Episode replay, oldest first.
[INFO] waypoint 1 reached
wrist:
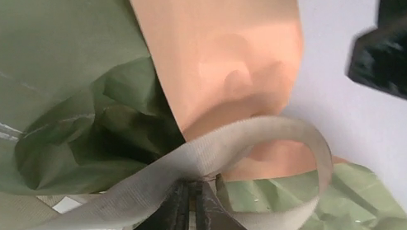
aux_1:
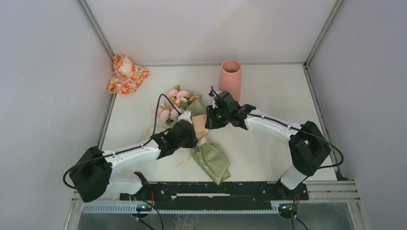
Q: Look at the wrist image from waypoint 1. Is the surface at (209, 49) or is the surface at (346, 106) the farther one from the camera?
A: The surface at (346, 106)
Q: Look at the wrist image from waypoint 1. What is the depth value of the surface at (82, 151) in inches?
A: 4.7 inches
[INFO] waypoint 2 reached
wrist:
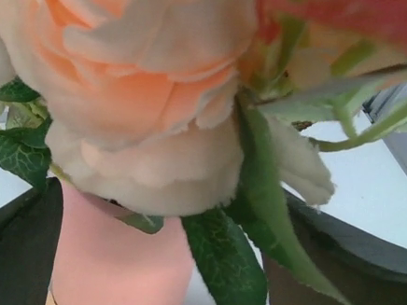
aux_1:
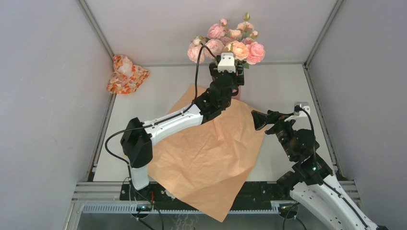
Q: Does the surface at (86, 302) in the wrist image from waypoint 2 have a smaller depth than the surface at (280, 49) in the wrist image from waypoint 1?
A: No
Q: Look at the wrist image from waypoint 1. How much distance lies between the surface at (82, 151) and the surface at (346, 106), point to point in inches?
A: 7.1 inches
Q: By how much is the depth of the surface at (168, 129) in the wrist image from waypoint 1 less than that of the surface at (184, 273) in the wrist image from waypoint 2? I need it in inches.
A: 5.1 inches
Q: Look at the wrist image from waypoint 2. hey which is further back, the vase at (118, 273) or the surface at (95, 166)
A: The vase at (118, 273)
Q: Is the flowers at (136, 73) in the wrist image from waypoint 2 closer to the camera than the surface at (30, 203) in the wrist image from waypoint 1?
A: Yes
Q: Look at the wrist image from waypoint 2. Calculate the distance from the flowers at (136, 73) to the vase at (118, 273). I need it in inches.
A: 7.2 inches
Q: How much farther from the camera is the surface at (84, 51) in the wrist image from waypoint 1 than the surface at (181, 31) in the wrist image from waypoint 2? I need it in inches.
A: 1.6 inches
